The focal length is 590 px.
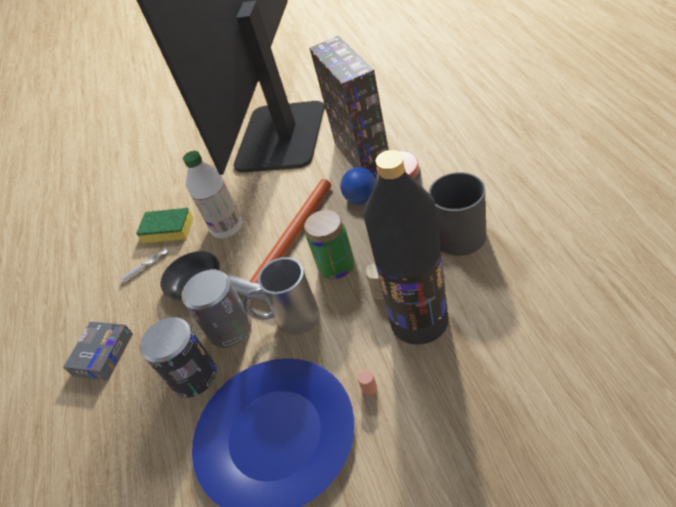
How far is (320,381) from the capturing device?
829 millimetres

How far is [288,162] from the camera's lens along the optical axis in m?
1.183

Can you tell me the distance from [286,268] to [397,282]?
0.690 ft

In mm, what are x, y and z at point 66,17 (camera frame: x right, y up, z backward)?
(-892, 774, -1963)

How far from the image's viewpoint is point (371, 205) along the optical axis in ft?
2.267

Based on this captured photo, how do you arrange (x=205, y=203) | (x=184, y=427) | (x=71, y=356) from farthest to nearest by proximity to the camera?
(x=205, y=203) → (x=71, y=356) → (x=184, y=427)

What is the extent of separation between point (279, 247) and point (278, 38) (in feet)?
2.576

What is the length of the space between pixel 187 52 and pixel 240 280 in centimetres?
35.9

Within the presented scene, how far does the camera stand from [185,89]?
0.854m

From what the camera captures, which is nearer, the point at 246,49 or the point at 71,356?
the point at 71,356

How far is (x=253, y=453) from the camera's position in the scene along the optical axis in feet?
2.576

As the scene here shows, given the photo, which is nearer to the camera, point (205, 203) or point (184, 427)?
point (184, 427)

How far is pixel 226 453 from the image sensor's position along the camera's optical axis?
792mm

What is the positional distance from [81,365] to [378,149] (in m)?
0.618

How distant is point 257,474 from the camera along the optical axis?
2.506 feet

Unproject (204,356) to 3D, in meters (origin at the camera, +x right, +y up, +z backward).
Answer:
(-0.194, -0.149, -0.849)

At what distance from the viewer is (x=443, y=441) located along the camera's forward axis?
744mm
